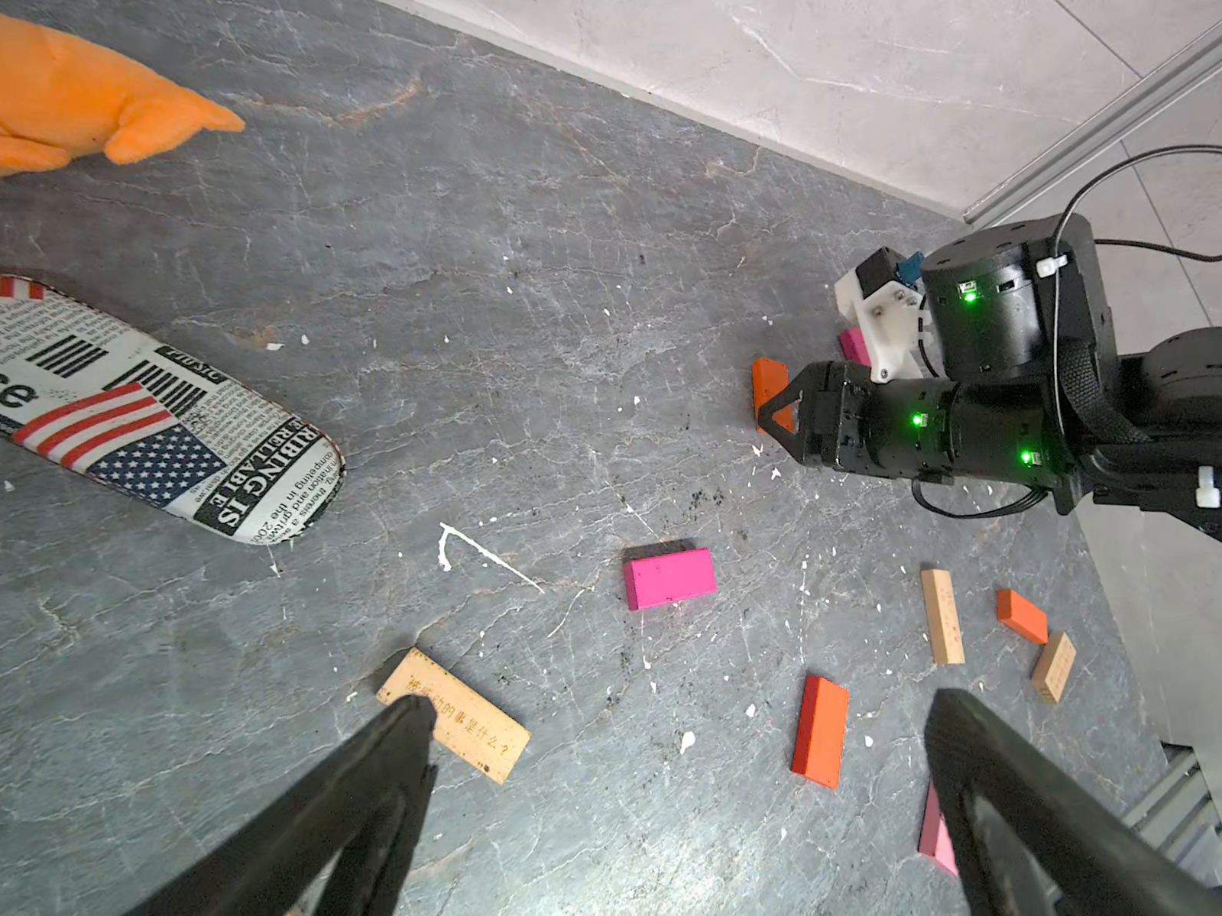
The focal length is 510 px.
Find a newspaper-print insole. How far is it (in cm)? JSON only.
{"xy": [134, 413], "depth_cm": 21.6}
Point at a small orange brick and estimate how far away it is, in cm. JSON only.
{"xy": [1022, 616], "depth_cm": 51.8}
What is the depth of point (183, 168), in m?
0.280
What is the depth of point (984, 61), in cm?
57.2
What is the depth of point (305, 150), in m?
0.316
